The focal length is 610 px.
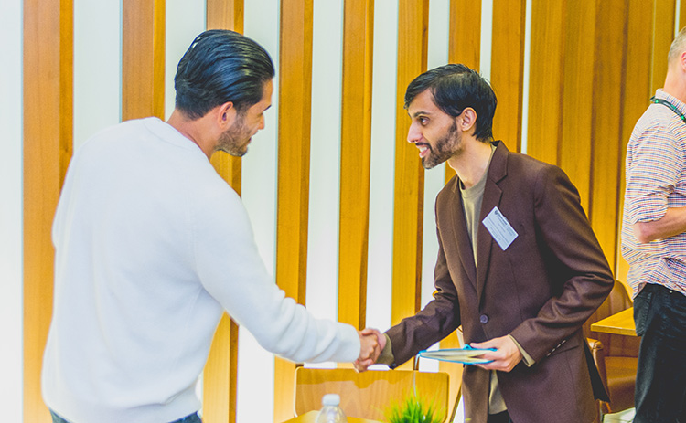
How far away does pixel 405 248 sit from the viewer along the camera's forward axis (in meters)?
3.36

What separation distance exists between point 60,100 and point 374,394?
1.74m

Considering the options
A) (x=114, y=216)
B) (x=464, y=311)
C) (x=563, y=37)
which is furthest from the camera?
(x=563, y=37)

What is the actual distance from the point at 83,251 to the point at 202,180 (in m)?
0.31

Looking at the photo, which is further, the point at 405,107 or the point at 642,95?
the point at 642,95

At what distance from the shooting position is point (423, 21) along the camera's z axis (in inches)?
130

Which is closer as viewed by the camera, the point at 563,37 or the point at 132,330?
the point at 132,330

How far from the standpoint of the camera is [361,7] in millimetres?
3035

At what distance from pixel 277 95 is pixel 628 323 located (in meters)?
2.27

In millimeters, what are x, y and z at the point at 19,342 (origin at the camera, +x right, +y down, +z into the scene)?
(-1236, 500, 2322)

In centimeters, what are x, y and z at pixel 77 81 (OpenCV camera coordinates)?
(-105, -51, 240)

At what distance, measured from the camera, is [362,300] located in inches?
125

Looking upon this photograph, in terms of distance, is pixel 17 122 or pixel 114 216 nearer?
pixel 114 216

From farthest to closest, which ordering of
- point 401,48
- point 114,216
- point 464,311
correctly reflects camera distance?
point 401,48 > point 464,311 > point 114,216

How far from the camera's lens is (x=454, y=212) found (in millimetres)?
2193

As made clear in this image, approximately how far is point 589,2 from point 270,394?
12.0 ft

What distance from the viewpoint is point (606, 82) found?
4.74m

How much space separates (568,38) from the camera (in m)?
4.53

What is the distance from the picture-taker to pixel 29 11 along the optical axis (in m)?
2.26

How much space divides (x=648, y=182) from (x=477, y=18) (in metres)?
1.61

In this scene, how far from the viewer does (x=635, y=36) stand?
480 cm

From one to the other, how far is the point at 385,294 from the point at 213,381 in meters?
1.06

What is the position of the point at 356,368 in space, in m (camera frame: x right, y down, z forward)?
(0.05, 0.55, 2.12)
